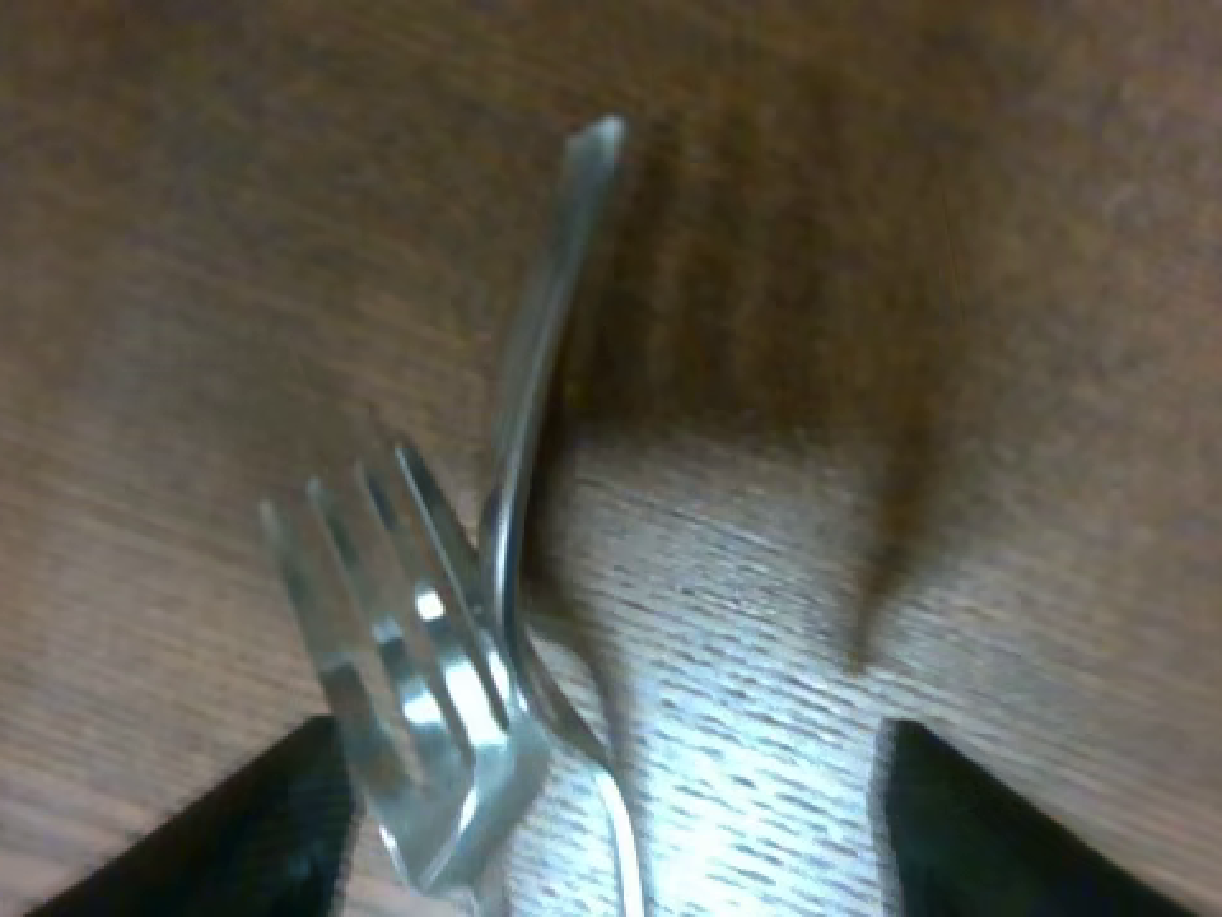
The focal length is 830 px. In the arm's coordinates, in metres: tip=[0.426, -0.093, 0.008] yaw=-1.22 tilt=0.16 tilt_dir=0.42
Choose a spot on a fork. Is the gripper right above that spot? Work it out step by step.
Fork: at (411, 689)
Going straight down, the gripper lands at: (606, 689)
Error right in the picture ≈ -0.025 m
Error up in the picture ≈ 0.001 m
Picture right, in the arm's axes = (cos(yaw), sin(yaw)) = (cos(-1.22), sin(-1.22)) = (0.344, -0.939)
Picture up, in the arm's axes = (-sin(yaw), cos(yaw)) = (0.939, 0.344)
Move = error right * picture right + error up * picture up = -0.025 * (0.344, -0.939) + 0.001 * (0.939, 0.344) = (-0.008, 0.024) m
New position = tip + move = (0.426, -0.093) + (-0.008, 0.024) = (0.418, -0.069) m
Distance to move = sqrt((-0.008)^2 + 0.024^2) = 0.025 m
Lined up (within 0.02 m)? 0.025 >= 0.02, so no
